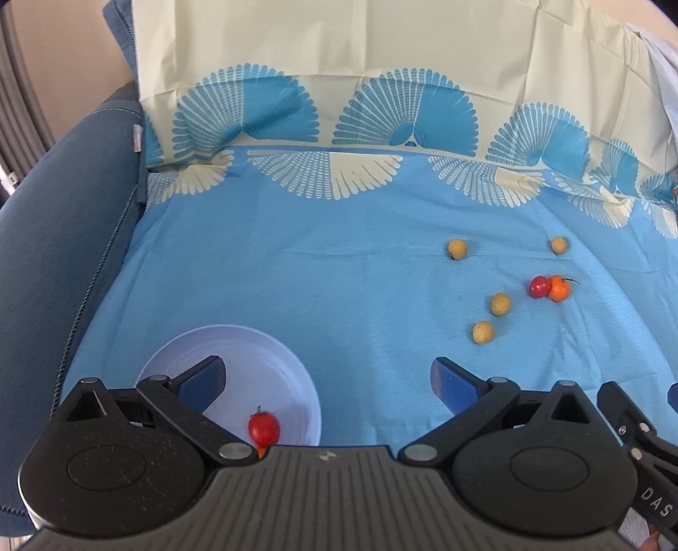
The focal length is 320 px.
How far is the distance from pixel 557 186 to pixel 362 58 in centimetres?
42.5

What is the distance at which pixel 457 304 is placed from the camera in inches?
13.98

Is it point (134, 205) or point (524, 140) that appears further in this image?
point (524, 140)

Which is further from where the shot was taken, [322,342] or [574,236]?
[574,236]

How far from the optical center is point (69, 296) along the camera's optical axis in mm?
286

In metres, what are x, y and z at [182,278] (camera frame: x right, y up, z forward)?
(-0.186, 0.007, 0.368)

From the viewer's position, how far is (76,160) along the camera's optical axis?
1.053 feet

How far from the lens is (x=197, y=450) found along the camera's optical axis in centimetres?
6.2

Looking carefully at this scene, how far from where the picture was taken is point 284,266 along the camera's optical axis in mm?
383

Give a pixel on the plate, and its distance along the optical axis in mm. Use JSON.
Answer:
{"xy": [293, 365], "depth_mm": 291}

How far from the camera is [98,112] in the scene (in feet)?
1.292

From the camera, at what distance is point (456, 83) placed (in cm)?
42.6

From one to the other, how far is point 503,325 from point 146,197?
1.915 feet

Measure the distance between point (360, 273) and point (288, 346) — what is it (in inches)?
4.91

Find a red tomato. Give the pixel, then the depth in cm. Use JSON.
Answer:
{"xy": [264, 427], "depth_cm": 25.1}

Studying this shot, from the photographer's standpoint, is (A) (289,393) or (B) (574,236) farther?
(B) (574,236)

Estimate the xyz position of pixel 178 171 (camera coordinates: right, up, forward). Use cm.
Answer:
(-26.4, 19.6, 48.1)

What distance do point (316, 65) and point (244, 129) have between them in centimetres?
15.9

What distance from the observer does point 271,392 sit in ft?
0.938
